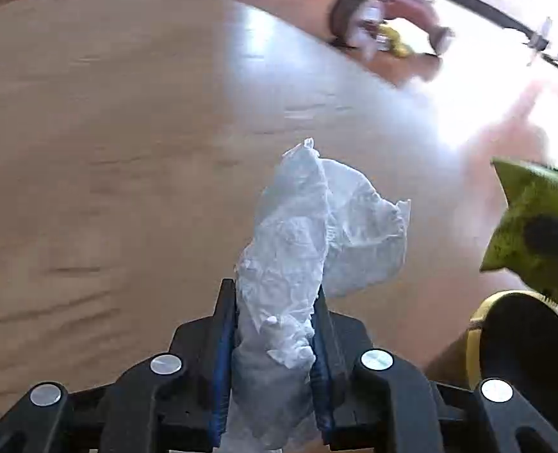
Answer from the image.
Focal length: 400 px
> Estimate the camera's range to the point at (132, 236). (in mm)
204 mm
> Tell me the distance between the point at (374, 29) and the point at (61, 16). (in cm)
126.9 cm
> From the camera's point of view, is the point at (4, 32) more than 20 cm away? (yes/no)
yes
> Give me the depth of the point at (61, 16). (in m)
0.335 m
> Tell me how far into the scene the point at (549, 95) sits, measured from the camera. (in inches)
70.7 in
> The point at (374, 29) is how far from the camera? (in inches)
52.2 in
